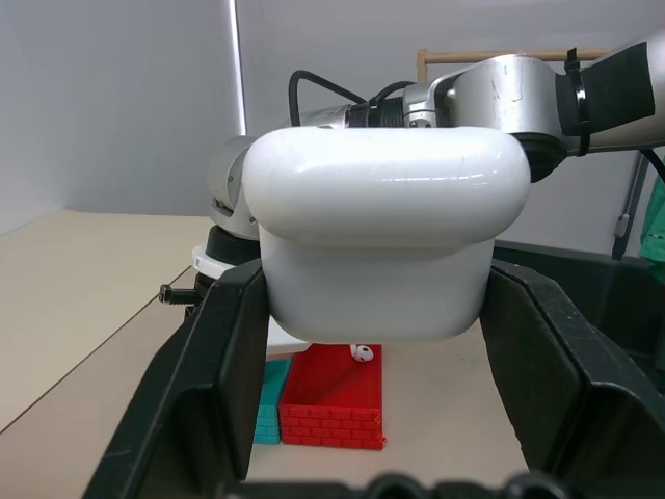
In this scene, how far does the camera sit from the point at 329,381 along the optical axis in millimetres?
320

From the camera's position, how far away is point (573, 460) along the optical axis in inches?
2.55

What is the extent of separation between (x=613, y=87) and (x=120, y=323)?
1.477 ft

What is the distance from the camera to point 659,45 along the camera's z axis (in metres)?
0.228

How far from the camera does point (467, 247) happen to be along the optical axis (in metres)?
0.081

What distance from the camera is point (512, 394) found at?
78mm

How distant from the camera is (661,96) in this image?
0.227 meters

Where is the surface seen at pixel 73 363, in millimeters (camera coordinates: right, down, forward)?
(-225, 98, 353)

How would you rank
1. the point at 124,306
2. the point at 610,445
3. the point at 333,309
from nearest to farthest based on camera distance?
the point at 610,445
the point at 333,309
the point at 124,306

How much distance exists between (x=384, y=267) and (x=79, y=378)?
0.346 m

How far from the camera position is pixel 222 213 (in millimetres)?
291

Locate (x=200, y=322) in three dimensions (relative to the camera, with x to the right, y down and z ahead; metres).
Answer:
(-0.022, 0.012, 0.070)

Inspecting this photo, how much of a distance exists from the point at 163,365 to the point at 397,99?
255 mm

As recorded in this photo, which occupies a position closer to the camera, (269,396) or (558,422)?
(558,422)

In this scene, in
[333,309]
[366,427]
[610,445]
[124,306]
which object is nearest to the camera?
[610,445]

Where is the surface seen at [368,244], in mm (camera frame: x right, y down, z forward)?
(7, -1, 78)

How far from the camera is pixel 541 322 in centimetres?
6.8

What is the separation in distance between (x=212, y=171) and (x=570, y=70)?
9.68 inches

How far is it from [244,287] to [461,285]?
0.045 meters

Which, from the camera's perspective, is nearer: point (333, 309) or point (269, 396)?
point (333, 309)

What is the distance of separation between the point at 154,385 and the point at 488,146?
0.068 m

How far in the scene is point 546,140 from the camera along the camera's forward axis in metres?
0.242

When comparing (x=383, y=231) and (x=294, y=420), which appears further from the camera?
(x=294, y=420)
